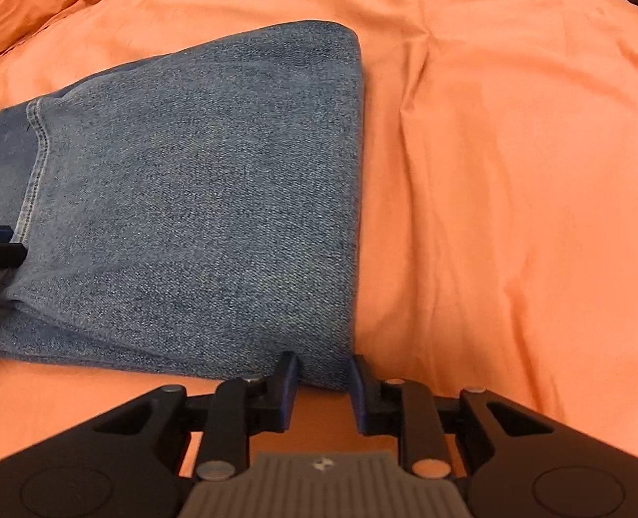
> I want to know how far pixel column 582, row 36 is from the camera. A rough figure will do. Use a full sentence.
Pixel column 582, row 36 sits 22 cm from the camera.
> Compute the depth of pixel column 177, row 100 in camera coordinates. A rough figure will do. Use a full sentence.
Along the camera's viewing axis, pixel column 177, row 100 is 21 cm out.
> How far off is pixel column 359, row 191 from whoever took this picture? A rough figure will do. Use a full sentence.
From the viewpoint of this photo, pixel column 359, row 191 is 17 cm away.
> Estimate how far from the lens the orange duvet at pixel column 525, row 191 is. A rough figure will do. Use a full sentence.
Relative to the camera, the orange duvet at pixel column 525, row 191 sits at a depth of 16 cm.
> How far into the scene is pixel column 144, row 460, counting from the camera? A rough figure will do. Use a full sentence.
Along the camera's viewing axis, pixel column 144, row 460 is 5 cm out.
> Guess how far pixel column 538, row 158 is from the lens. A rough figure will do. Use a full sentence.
Seen from the camera, pixel column 538, row 158 lies at a depth of 17 cm.
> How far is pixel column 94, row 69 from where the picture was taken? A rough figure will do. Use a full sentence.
The camera's distance to pixel column 94, row 69 comes out to 31 cm.
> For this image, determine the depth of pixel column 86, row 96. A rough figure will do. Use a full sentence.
Relative to the camera, pixel column 86, row 96 sits at a depth of 23 cm.
